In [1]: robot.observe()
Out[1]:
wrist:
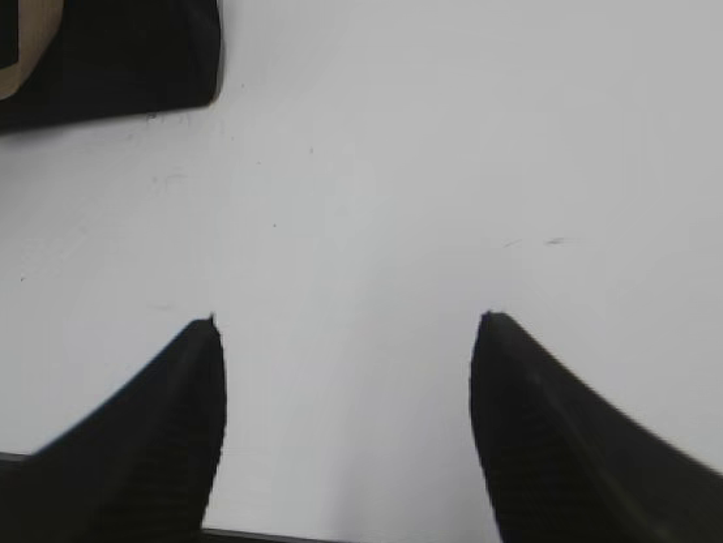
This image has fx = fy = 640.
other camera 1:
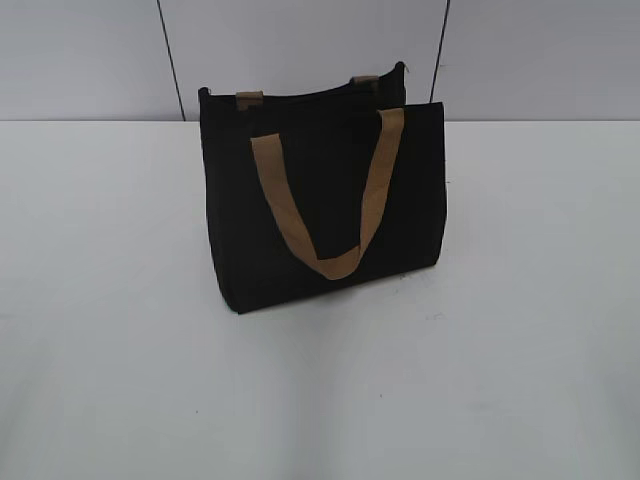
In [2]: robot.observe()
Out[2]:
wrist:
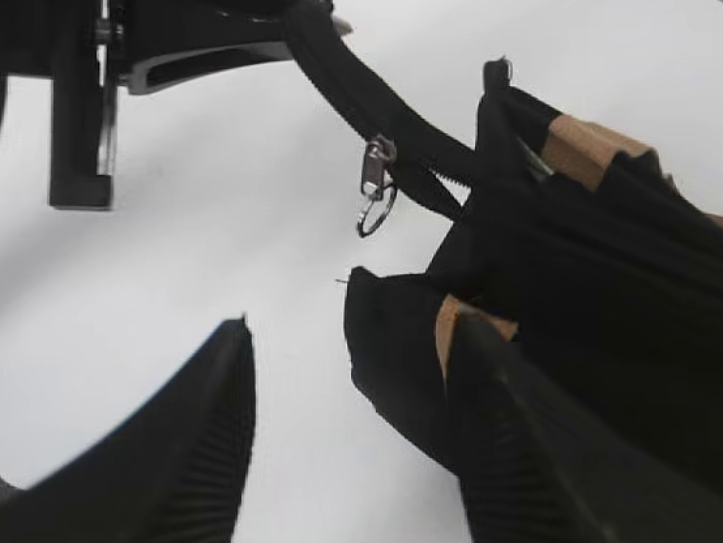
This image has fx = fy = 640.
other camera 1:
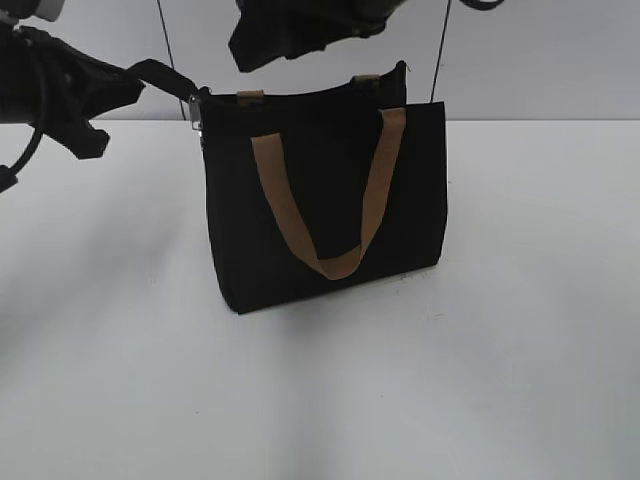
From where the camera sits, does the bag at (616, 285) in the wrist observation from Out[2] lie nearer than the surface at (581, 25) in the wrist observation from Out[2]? Yes
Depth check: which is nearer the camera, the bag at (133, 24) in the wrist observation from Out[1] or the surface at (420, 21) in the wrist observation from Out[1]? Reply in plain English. The bag at (133, 24) in the wrist observation from Out[1] and the surface at (420, 21) in the wrist observation from Out[1] differ in depth, and the closer of them is the bag at (133, 24) in the wrist observation from Out[1].
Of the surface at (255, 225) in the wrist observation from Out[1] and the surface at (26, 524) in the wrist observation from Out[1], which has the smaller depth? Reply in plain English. Of the surface at (255, 225) in the wrist observation from Out[1] and the surface at (26, 524) in the wrist observation from Out[1], the shallower in depth is the surface at (26, 524) in the wrist observation from Out[1].
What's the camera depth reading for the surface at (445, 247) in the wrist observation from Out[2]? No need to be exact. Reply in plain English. The depth of the surface at (445, 247) in the wrist observation from Out[2] is 41 cm.
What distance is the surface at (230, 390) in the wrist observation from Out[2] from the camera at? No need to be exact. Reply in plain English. The surface at (230, 390) in the wrist observation from Out[2] is at a depth of 10 cm.
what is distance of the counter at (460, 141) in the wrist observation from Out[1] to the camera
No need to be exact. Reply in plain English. The distance from the camera to the counter at (460, 141) in the wrist observation from Out[1] comes out to 43 cm.
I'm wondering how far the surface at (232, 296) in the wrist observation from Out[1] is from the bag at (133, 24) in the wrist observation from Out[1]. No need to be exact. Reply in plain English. The estimated distance from the surface at (232, 296) in the wrist observation from Out[1] to the bag at (133, 24) in the wrist observation from Out[1] is 18 cm.
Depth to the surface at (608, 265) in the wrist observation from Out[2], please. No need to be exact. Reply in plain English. The camera sees the surface at (608, 265) in the wrist observation from Out[2] at a depth of 21 cm.
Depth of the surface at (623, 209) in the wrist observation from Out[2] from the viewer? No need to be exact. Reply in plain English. Relative to the camera, the surface at (623, 209) in the wrist observation from Out[2] sits at a depth of 23 cm.
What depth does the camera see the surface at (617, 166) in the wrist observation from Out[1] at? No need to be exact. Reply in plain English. The distance between the lens and the surface at (617, 166) in the wrist observation from Out[1] is 42 cm.
